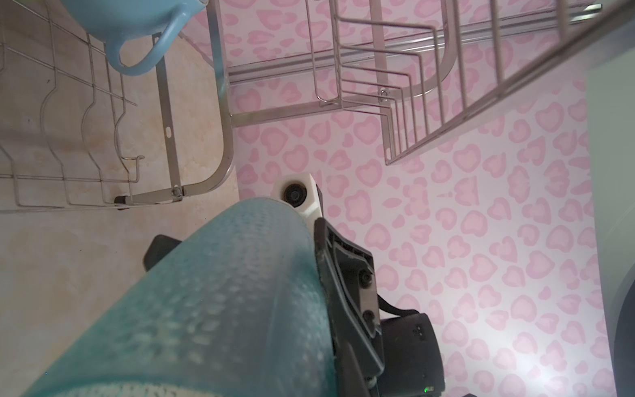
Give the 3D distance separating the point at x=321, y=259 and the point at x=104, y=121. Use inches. 13.9 inches.
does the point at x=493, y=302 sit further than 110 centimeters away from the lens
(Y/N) N.
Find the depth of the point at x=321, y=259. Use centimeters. 11.1 centimeters.
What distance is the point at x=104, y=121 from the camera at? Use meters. 0.332 meters.
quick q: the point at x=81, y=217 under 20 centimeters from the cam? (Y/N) N.
